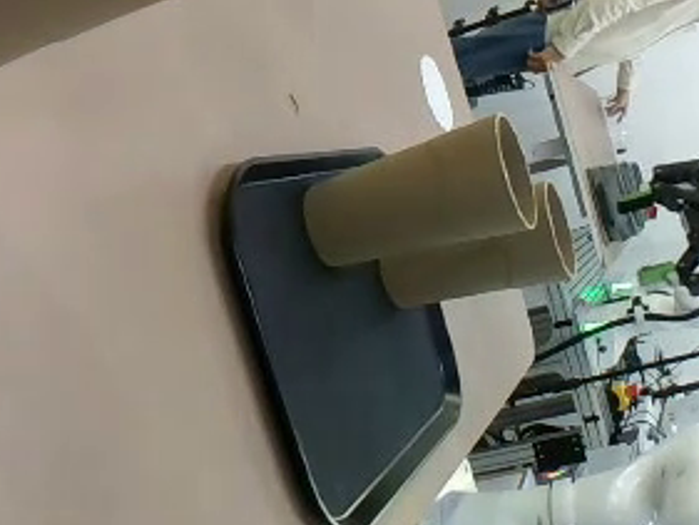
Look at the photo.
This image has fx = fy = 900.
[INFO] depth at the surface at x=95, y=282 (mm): 431
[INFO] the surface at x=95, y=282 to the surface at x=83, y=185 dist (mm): 49
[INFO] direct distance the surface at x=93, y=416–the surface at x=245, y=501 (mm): 137
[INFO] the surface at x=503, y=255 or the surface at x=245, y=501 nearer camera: surface at x=245, y=501
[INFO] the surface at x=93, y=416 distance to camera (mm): 403
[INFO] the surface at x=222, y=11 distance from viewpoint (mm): 642
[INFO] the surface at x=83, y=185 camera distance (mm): 439
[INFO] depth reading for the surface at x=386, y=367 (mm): 784
